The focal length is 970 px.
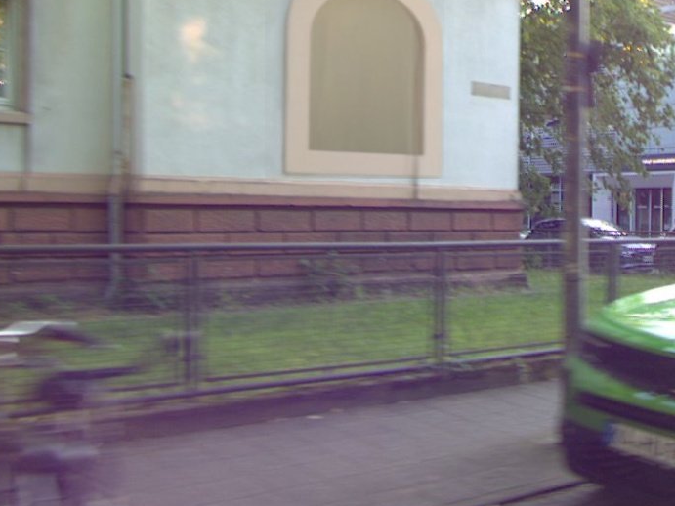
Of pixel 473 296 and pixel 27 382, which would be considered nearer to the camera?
pixel 27 382

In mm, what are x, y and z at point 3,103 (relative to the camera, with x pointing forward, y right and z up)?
(11458, -3748, 1641)

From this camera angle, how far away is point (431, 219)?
13.8 meters

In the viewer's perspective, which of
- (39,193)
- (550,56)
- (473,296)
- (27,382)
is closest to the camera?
(27,382)

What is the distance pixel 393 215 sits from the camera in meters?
13.5

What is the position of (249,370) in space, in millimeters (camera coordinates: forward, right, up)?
(6881, -595, -787)

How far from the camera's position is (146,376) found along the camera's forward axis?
676cm

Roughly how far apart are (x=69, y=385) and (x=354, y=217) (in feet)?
23.4

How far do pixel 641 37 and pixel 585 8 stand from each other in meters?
18.0

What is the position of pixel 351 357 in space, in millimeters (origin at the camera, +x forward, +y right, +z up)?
(7637, 126, -784)

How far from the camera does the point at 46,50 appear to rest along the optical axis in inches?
451

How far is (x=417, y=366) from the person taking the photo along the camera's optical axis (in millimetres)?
7020

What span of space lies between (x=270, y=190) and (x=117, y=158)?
73.6 inches

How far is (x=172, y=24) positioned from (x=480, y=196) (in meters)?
5.20

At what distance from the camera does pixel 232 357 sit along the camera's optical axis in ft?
24.3

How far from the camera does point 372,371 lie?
6.80m

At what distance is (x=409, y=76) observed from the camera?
13783 mm

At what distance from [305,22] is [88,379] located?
7.33 metres

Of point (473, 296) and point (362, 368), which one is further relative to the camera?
point (473, 296)

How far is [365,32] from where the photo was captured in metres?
13.4

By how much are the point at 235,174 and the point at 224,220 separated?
589mm

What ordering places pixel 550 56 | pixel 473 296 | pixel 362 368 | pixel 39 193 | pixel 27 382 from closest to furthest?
pixel 27 382, pixel 362 368, pixel 39 193, pixel 473 296, pixel 550 56

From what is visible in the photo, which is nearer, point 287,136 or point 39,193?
point 39,193
